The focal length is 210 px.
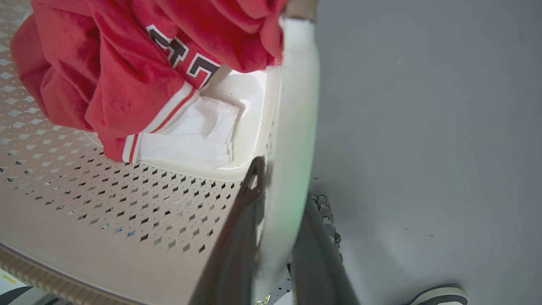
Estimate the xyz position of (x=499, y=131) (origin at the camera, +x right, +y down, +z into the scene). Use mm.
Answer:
(475, -40, 408)

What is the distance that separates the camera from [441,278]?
533 mm

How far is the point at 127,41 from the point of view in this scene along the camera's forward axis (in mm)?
164

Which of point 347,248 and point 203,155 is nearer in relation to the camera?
point 203,155

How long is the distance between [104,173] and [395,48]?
1.688 feet

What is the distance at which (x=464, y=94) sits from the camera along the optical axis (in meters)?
0.40

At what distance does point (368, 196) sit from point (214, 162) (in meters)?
0.40

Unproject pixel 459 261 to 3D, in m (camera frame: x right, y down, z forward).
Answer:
(0.487, 0.282, 0.510)

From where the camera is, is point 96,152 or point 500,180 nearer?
point 96,152

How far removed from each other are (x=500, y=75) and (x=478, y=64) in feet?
0.17

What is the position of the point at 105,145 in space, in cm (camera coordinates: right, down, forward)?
(-19.8, -0.6, 24.8)

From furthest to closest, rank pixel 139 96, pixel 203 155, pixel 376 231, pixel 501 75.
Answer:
pixel 376 231, pixel 501 75, pixel 203 155, pixel 139 96

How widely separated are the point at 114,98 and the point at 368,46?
42.4 cm

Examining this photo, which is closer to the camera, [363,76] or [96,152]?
[96,152]

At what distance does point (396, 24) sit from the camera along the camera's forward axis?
0.38 meters

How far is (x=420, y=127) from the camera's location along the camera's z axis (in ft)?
1.42

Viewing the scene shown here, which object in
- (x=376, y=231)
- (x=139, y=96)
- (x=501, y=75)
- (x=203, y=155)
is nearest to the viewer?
(x=139, y=96)

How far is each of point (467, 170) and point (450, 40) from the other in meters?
0.28

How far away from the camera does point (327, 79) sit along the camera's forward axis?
1.408 ft

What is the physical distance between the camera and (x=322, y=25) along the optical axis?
396 millimetres

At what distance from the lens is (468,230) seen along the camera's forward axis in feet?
1.58

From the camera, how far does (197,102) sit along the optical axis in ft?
0.69

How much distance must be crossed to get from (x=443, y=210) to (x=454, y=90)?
0.28 m
